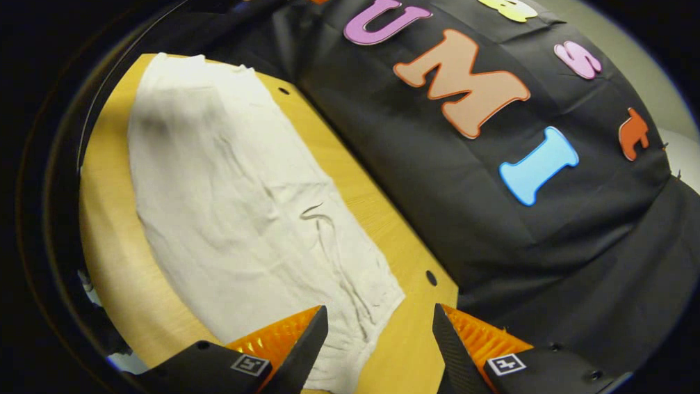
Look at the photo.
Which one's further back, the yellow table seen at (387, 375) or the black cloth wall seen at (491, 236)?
the black cloth wall

